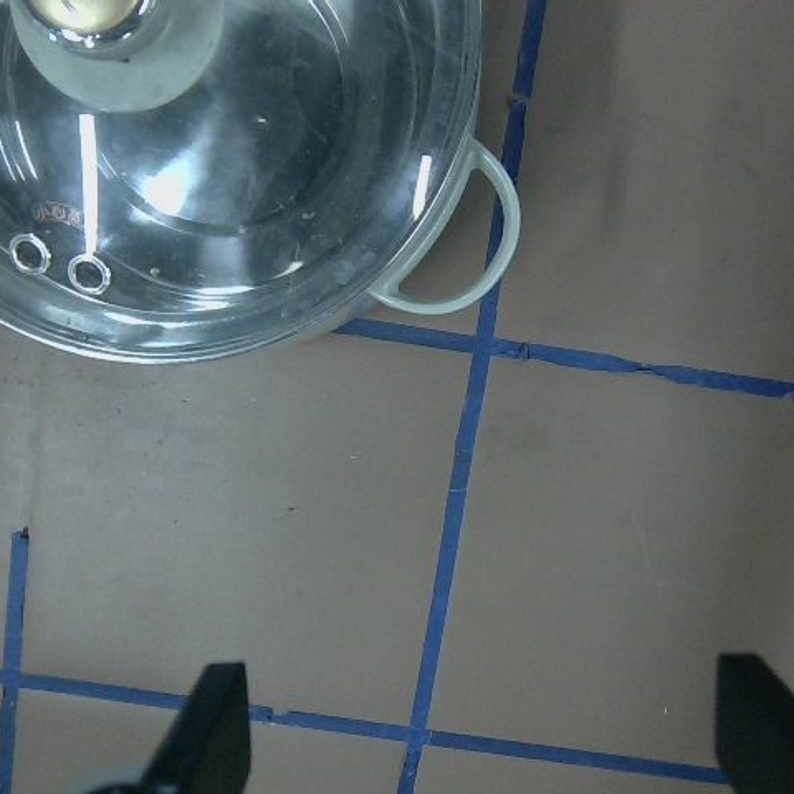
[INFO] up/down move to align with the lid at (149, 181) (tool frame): 5.5 in up
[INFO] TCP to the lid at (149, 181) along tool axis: 9.3 in
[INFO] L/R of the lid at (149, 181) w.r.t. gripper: Left
